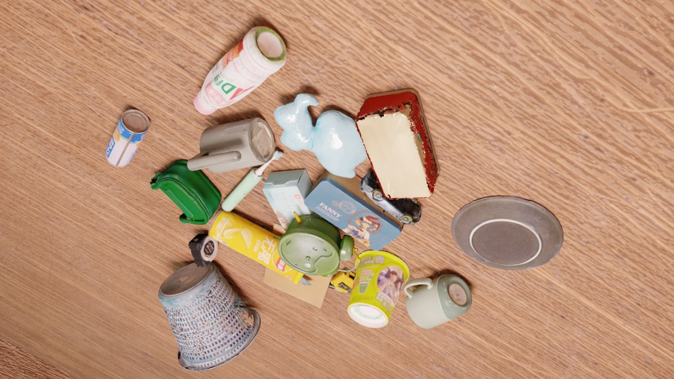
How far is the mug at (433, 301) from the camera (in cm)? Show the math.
Endpoints: (405, 301), (471, 301)
Physical size ≈ 12.7 cm
Apparent size = 471 - 405 = 66 px
Focal length ≈ 530 px
Depth = focal length · physical size / apparent size = 530 · 12.7 / 66 = 102.0 cm
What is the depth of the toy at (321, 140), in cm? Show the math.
Endpoints: (278, 106), (366, 159)
Physical size ≈ 16.5 cm
Apparent size = √((366 - 278)² + (159 - 106)²) = 103 px
Depth = focal length · physical size / apparent size = 530 · 16.5 / 103 = 84.9 cm
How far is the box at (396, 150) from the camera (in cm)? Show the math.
Endpoints: (382, 92), (412, 198)
Physical size ≈ 16.7 cm
Apparent size = √((412 - 382)² + (198 - 92)²) = 110 px
Depth = focal length · physical size / apparent size = 530 · 16.7 / 110 = 80.5 cm
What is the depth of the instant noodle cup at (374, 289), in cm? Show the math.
Endpoints: (389, 252), (356, 323)
Physical size ≈ 15.3 cm
Apparent size = √((389 - 356)² + (323 - 252)²) = 78 px
Depth = focal length · physical size / apparent size = 530 · 15.3 / 78 = 104.0 cm
